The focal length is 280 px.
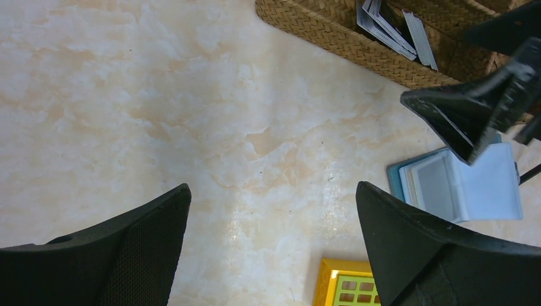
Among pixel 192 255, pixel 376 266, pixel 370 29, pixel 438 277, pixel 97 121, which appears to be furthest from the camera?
pixel 192 255

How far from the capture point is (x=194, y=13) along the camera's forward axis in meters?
0.289

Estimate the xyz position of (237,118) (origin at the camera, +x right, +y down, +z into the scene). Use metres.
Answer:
(-0.042, -0.038, 0.305)

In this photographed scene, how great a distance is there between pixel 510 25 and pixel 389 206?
224 millimetres

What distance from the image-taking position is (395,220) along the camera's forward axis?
10.1cm

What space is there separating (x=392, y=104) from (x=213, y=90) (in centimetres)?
21.4

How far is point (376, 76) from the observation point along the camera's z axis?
331 millimetres

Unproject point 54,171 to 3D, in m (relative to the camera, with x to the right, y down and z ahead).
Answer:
(-0.223, 0.018, 0.275)

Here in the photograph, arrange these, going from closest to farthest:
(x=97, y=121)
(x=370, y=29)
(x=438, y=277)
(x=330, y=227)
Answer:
(x=438, y=277) < (x=370, y=29) < (x=97, y=121) < (x=330, y=227)

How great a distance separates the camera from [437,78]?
280 mm

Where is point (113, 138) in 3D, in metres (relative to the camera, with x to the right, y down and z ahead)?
(-0.167, -0.016, 0.283)

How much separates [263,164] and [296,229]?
0.287 ft

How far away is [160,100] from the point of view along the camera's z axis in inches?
11.38

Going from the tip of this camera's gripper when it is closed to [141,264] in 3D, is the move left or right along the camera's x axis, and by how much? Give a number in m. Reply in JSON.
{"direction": "left", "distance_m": 0.045}

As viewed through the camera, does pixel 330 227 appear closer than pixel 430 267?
No

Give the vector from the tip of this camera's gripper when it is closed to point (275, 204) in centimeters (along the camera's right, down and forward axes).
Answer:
(0.1, 4.1, 17.1)

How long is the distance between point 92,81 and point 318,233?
0.297 m

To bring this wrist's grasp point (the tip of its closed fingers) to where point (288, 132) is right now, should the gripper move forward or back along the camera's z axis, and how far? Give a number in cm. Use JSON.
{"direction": "forward", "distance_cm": 16.7}

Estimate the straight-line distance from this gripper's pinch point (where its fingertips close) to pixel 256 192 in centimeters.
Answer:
16.9

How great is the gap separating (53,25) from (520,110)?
1.252ft

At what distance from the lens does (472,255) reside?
0.204 ft

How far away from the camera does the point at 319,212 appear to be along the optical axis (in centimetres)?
33.1

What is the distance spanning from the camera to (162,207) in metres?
0.108

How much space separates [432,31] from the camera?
33.7 cm

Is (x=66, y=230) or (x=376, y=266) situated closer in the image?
(x=376, y=266)

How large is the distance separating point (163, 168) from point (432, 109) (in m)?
0.262
